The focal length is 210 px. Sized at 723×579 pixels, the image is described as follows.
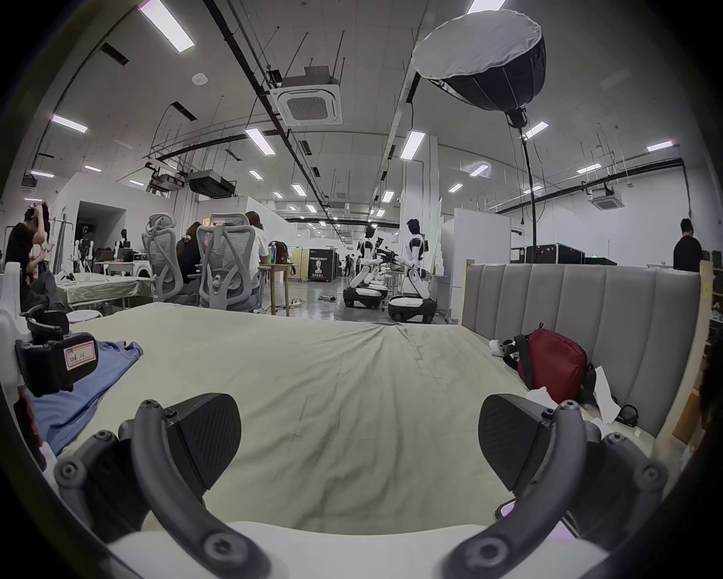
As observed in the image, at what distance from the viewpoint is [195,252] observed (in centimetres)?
154.6

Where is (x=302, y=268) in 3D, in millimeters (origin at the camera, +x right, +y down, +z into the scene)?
(-2020, -715, 7138)

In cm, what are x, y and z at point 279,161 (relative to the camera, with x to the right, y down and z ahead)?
(-266.3, -415.1, 585.1)

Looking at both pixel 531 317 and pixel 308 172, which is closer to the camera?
pixel 531 317

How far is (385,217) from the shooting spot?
23.376 feet

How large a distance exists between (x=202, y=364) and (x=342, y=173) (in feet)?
25.337

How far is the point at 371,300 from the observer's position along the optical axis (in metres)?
3.850

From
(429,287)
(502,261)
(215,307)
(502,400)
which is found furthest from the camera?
(429,287)

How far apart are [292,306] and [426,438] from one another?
11.255 ft

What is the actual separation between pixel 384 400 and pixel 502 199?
27.288 feet

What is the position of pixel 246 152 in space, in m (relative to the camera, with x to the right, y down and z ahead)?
(-3.682, -4.387, 5.279)

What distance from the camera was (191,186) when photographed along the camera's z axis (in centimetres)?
485.4

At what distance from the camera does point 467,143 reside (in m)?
4.939

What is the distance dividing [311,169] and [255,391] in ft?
25.719

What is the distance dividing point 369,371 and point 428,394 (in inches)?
6.91

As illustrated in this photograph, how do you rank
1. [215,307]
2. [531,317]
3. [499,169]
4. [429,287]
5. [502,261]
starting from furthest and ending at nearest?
[499,169]
[429,287]
[502,261]
[215,307]
[531,317]

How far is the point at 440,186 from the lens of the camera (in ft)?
20.138

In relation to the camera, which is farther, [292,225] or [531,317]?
[292,225]

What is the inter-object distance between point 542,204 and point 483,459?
317.64 inches

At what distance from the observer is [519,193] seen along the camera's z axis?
5877 mm

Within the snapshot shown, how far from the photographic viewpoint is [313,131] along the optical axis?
5.186m

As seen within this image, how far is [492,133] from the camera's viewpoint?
405.3cm

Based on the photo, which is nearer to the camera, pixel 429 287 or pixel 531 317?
pixel 531 317
